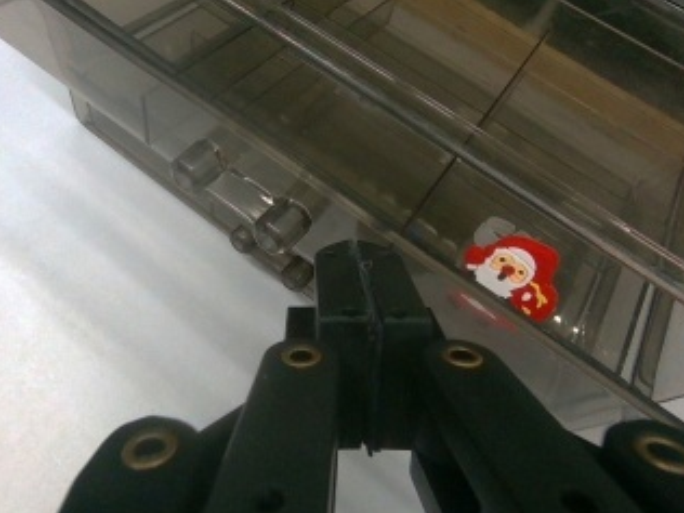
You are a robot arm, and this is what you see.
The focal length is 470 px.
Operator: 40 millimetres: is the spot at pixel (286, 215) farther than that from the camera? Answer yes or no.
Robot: Yes
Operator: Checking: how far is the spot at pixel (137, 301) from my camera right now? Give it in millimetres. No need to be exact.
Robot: 178 millimetres
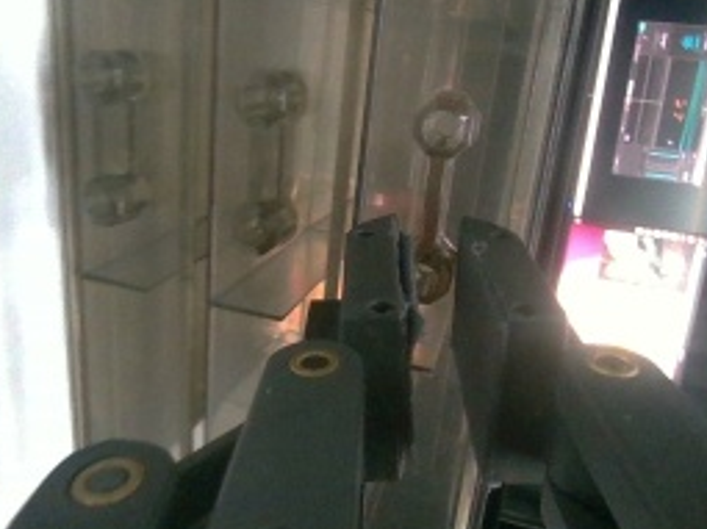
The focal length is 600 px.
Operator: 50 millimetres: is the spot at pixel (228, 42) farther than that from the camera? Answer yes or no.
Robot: Yes
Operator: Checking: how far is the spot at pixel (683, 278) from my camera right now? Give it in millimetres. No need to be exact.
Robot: 1679 millimetres
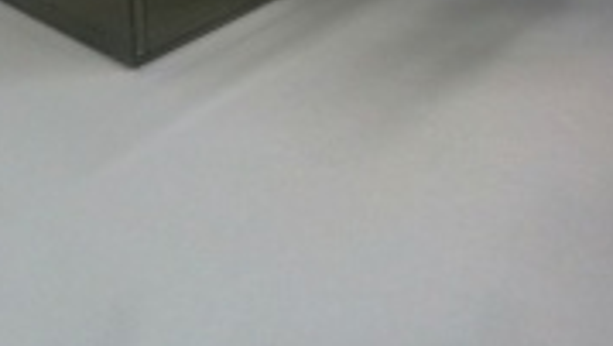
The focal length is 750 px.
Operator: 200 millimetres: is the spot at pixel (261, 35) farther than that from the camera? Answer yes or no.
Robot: Yes
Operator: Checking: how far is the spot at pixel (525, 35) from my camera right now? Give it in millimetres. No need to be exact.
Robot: 357 millimetres
